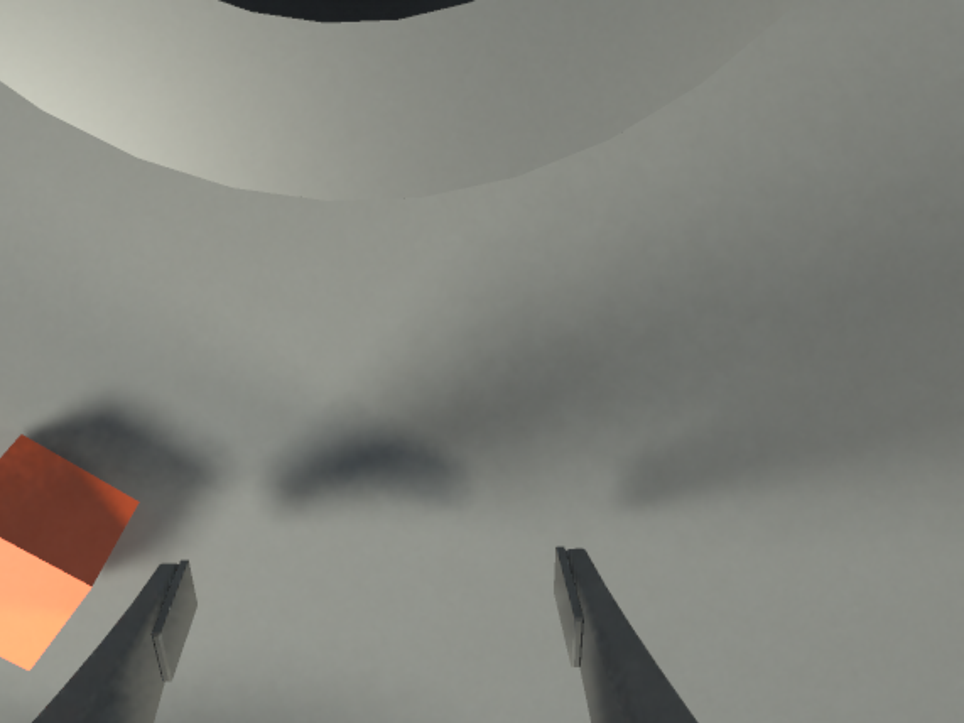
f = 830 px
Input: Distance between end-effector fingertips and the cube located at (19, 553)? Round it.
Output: About 6cm
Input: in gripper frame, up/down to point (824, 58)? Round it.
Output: 8cm up
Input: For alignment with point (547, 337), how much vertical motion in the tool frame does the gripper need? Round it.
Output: 4cm up
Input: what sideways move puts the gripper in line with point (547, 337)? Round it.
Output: 3cm to the right
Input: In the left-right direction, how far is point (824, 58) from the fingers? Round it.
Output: 7cm to the right
